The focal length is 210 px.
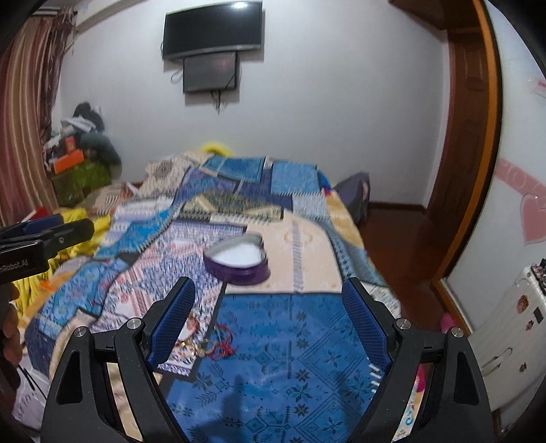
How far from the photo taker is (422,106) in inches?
49.68

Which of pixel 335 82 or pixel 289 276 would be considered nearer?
pixel 289 276

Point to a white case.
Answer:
[512, 324]

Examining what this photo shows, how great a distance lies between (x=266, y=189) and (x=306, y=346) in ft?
2.227

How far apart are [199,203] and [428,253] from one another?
166.9cm

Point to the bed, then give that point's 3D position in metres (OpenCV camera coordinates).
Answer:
(307, 239), at (0.078, 0.025, 0.388)

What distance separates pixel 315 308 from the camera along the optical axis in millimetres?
237

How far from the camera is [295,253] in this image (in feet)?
1.153

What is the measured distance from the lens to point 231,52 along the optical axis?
107.5 cm

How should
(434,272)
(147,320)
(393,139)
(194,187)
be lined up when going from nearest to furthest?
(147,320)
(194,187)
(434,272)
(393,139)

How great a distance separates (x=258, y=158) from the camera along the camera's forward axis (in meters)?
0.993

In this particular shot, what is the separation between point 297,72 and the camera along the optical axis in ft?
3.983

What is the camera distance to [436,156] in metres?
1.488

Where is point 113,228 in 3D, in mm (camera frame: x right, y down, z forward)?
(-517, 9, 583)

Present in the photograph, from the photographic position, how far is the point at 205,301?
10.40 inches

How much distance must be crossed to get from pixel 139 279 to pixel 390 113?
75.12 inches

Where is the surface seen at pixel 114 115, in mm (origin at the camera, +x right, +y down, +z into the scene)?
(-1300, -953, 1278)

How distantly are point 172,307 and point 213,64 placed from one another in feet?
5.174

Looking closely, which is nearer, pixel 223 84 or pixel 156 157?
pixel 223 84
